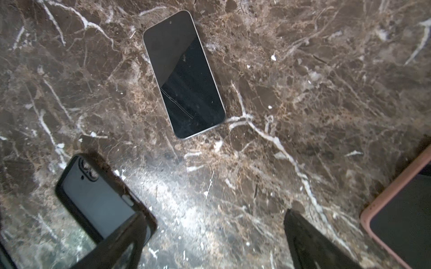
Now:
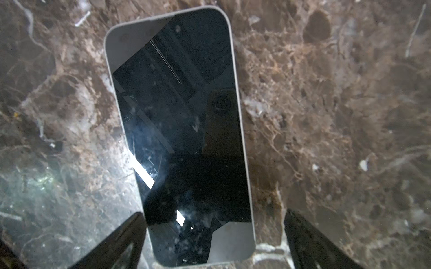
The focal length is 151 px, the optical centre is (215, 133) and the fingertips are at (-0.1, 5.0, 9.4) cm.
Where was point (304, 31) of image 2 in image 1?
[225, 8]
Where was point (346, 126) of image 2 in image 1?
[258, 42]
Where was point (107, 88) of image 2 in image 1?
[144, 59]
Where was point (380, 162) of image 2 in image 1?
[281, 53]
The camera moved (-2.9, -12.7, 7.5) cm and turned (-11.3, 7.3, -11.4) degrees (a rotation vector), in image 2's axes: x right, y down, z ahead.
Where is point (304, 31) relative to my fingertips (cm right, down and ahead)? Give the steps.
Match in image 1: (225, 8)
Lens distortion: small, but non-square pixels can throw off triangulation
Depth by eye ≈ 8.8 cm
Right of the camera ≈ 5.2 cm
Down from the camera ≈ -5.6 cm
Offset = (right, down, depth) − fingertips = (5.2, -5.6, 8.8) − (-0.1, 5.0, 9.4) = (5.3, -10.6, -0.6) cm
Between the fingers? no
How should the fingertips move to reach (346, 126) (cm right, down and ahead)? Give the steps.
Match in image 1: (258, 42)
Lens distortion: small
Corrected for the turn = (258, 42) rotated by (11.3, -7.3, 11.4) degrees = (264, 11)
Shift in y = 11 − 126 = -115 px
Pixels from centre = 11 − 133 = -122 px
Depth = (focal length × move down − pixels from centre × move ahead) ÷ shift = (151 × (-12.7) − (-122) × 7.5) ÷ (-115) = (-1917.7 − (-915)) ÷ (-115) = -1002.7 ÷ (-115) = 8.7 cm
Right of the camera = (x − centre x) × depth ÷ focal length = (346 − 215) × 8.7 ÷ 151 = 7.5 cm
Down from the camera = (y − centre y) × depth ÷ focal length = (126 − 133) × 8.7 ÷ 151 = -0.4 cm
Offset = (right, down, depth) − fingertips = (7.5, -0.4, 8.7) − (-0.1, 5.0, 9.4) = (7.6, -5.4, -0.7) cm
Between the fingers? no
